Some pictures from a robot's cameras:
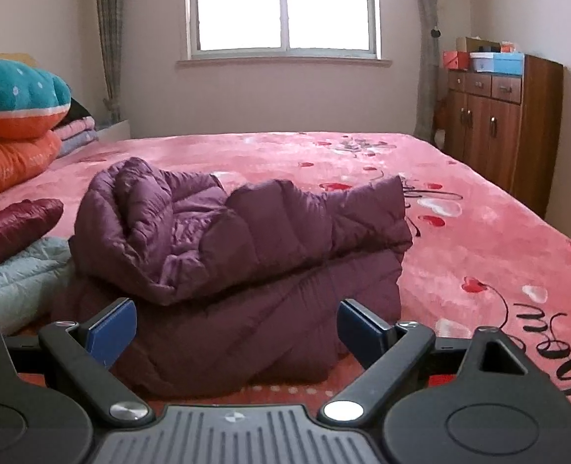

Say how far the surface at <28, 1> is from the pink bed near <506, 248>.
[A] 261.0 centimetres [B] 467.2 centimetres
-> [A]
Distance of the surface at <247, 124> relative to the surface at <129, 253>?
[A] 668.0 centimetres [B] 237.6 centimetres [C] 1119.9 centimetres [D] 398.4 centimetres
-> [B]
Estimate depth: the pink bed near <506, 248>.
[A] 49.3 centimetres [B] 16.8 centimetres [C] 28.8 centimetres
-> [A]
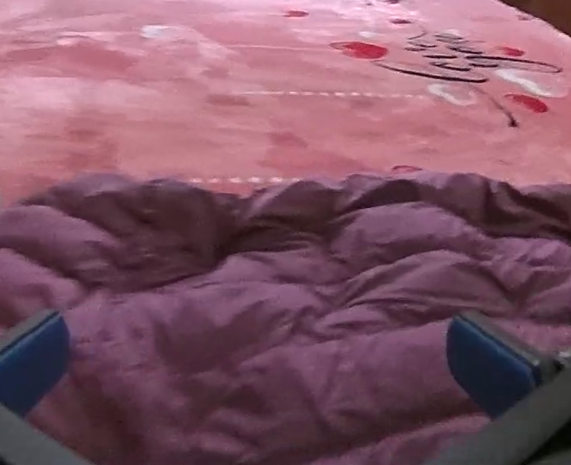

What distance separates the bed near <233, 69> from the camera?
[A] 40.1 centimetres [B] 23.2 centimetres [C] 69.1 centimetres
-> [C]
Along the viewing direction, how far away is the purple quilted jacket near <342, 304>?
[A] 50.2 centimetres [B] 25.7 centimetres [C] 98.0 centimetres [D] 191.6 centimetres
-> [B]
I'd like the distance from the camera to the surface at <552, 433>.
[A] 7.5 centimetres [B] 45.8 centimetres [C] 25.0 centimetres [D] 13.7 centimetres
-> [A]
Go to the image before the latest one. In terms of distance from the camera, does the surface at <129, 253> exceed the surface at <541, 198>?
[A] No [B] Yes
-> [A]
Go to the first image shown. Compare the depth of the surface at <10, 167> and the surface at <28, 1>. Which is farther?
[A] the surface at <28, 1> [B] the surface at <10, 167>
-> [A]
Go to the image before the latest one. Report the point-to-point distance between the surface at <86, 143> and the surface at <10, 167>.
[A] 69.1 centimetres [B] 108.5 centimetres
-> [A]
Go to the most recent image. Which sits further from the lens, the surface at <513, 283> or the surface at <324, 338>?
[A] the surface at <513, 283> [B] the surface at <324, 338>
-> [A]
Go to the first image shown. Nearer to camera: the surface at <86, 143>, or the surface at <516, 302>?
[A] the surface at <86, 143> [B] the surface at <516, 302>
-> [B]
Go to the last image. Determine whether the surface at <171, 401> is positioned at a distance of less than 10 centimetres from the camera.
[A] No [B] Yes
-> [A]
